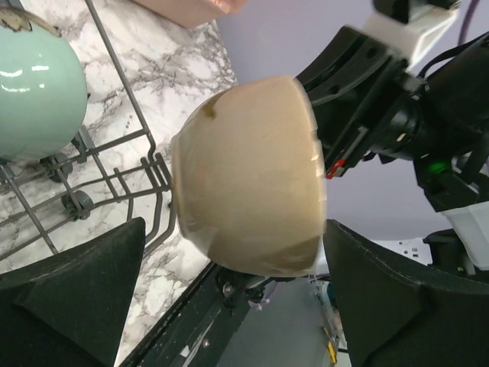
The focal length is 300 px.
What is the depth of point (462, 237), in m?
0.371
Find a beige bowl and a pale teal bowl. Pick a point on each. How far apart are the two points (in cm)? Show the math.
Beige bowl: pixel (250, 190), depth ~ 12.9 cm
Pale teal bowl: pixel (43, 84), depth ~ 21.2 cm
Offset across the image ~ 16.5 cm
Depth offset = 21.2 - 12.9 = 8.3 cm
Distance = sqrt(offset across the image**2 + depth offset**2) = sqrt(16.5**2 + 8.3**2) = 18.5 cm
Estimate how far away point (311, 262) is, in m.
0.138
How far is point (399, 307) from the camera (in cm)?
7.4
